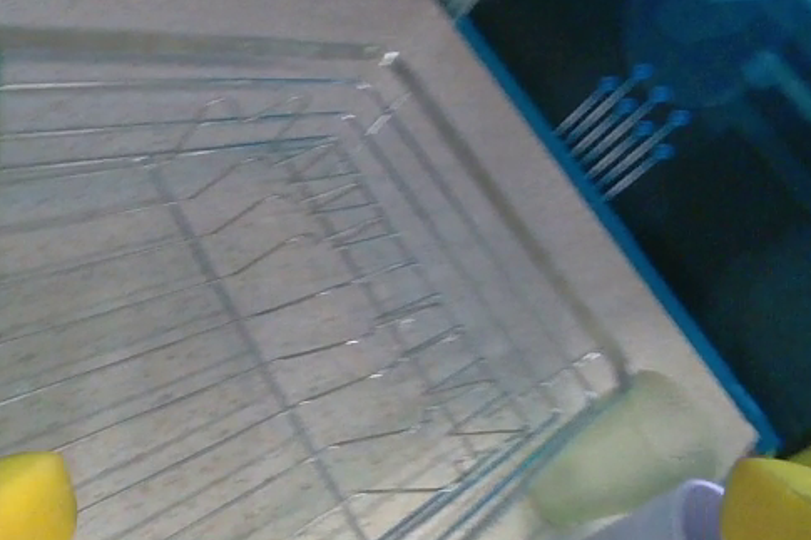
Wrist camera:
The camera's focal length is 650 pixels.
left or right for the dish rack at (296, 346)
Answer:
Left.
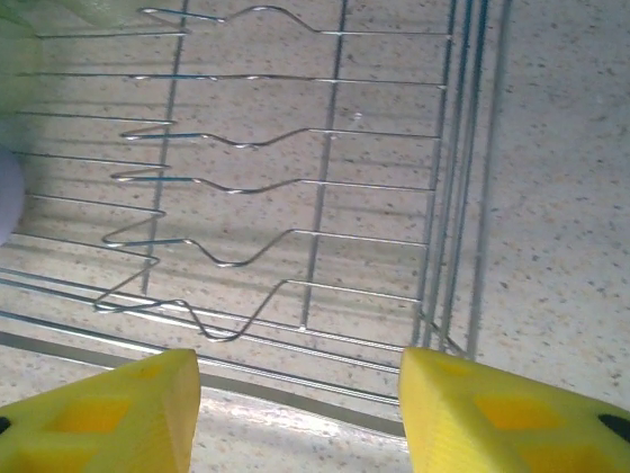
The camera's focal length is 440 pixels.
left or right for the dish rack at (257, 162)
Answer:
Left.
